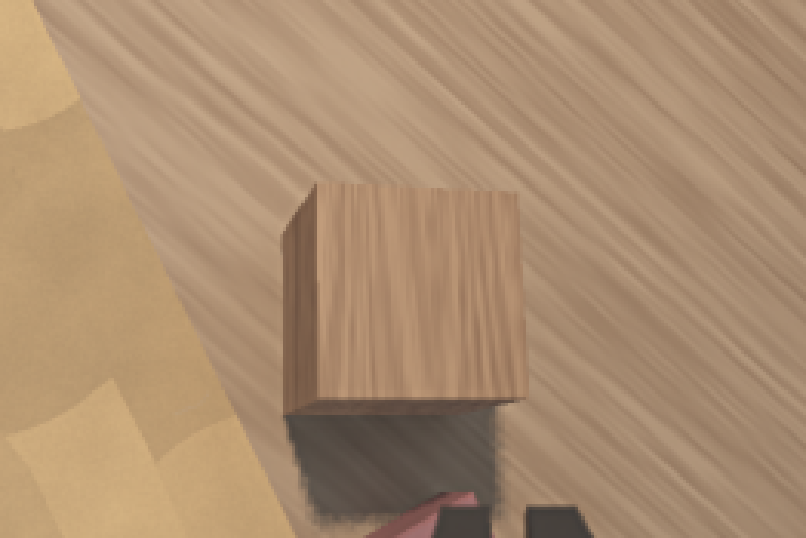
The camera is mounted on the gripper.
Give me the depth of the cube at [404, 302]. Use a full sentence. The cube at [404, 302] appears at a camera distance of 21.9 centimeters.
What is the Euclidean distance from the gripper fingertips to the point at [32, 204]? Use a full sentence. Right now, the point at [32, 204] is 14.7 centimeters from the gripper tips.
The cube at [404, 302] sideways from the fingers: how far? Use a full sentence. The off-center distance of the cube at [404, 302] from the gripper centerline is 1.5 centimeters to the left.
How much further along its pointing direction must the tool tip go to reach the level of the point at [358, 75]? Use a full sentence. The gripper's remaining advance to be level with the point at [358, 75] is 15.0 centimeters.
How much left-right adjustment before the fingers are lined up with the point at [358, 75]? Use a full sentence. The horizontal offset in the image from the tool tip to the point at [358, 75] is 2.9 centimeters to the left.
